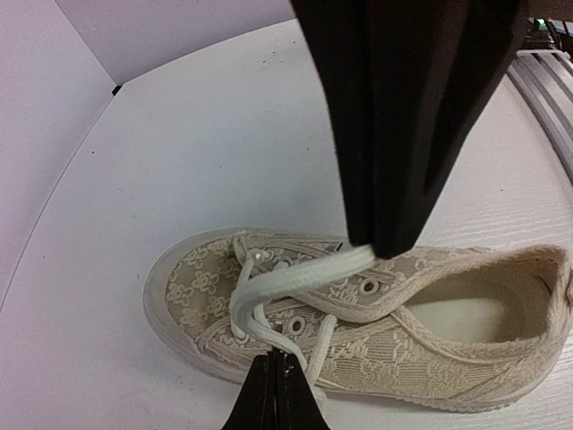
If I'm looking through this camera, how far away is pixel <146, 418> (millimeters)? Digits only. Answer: 177
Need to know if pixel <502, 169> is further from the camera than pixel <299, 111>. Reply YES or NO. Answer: NO
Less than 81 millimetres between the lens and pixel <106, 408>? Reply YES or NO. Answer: NO
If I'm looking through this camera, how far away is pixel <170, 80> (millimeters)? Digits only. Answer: 513
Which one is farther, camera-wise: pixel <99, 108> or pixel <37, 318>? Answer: pixel <99, 108>
